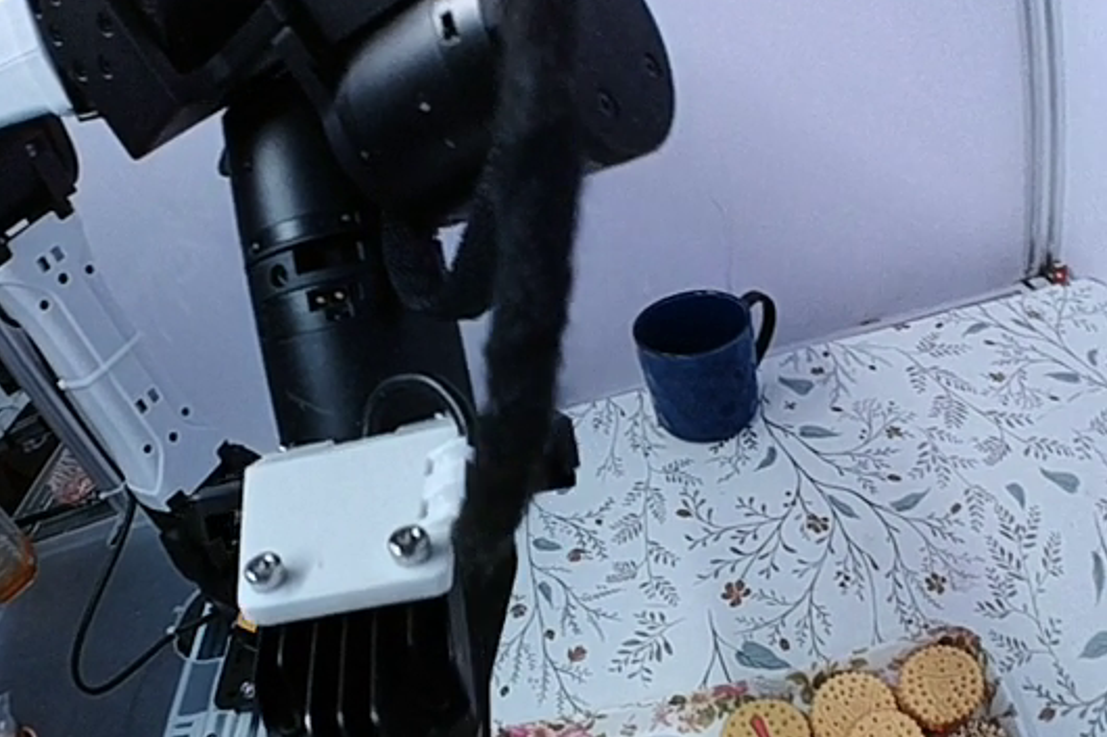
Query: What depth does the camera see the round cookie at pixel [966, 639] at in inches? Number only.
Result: 12.2
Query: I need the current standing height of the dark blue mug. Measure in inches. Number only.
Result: 3.2
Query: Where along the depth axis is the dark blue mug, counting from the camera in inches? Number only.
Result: 18.1
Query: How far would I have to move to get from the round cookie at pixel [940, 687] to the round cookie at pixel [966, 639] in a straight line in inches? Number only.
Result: 1.4
